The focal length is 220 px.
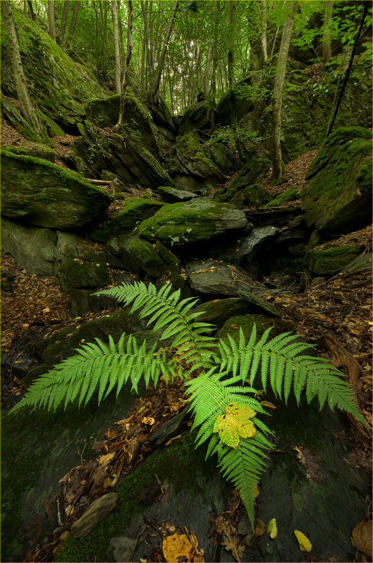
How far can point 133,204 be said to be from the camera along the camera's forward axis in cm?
710

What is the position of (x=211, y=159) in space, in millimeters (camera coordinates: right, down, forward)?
(1592, -7757, 14094)

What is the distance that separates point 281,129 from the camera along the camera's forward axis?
11648mm

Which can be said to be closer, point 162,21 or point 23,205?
point 23,205

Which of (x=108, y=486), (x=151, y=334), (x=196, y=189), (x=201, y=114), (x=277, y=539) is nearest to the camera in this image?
(x=277, y=539)

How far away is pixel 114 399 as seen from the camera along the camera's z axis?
88.9 inches

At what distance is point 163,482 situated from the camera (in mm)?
1513

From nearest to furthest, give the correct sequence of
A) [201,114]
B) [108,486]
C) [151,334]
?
[108,486]
[151,334]
[201,114]

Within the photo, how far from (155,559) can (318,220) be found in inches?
255

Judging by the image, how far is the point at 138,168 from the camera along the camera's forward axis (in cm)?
1204

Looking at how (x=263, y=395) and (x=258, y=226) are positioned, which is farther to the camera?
(x=258, y=226)

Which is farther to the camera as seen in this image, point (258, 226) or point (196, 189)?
point (196, 189)

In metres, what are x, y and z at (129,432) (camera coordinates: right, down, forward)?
(-0.50, 1.32, 1.94)

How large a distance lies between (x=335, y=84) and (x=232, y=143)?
5.28 meters

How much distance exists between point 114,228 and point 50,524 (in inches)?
243

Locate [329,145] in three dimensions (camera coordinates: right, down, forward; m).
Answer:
(4.22, -3.99, 6.51)

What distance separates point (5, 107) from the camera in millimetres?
7867

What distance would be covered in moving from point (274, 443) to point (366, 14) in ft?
30.3

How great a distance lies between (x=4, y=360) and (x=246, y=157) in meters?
13.6

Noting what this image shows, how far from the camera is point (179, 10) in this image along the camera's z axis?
7.00m

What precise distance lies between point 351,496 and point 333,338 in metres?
1.38

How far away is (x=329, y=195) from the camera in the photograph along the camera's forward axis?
5578 millimetres

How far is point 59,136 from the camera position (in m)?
10.3
